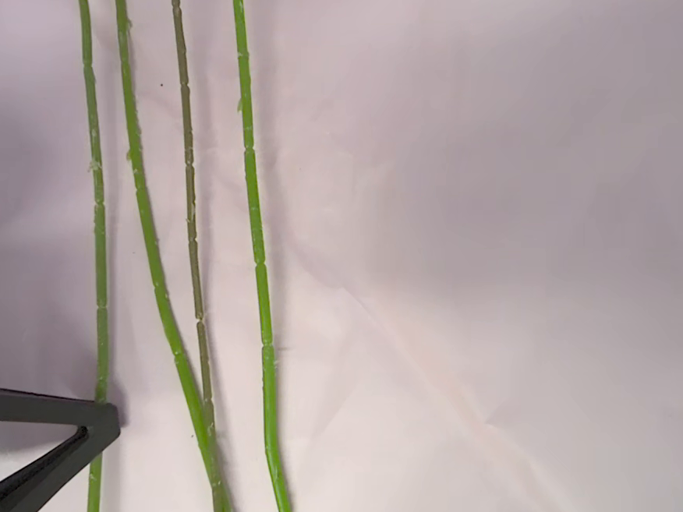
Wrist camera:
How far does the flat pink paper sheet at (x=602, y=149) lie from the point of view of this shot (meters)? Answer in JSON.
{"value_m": 0.22}
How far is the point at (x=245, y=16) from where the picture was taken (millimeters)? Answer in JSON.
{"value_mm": 269}
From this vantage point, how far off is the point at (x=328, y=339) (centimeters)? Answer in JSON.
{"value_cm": 24}
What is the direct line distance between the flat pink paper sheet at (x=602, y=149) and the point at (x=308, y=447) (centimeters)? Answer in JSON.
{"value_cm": 17}
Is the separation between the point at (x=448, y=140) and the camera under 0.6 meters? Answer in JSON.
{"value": true}
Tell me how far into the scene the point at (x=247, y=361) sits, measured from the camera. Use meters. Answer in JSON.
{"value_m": 0.24}
